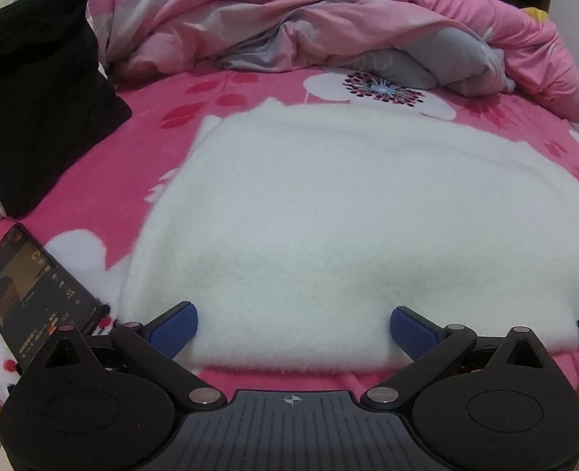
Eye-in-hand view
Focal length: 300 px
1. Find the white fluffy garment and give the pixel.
(353, 213)
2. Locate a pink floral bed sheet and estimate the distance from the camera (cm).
(140, 153), 27.9 cm
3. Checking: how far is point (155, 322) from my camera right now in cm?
10.3 cm
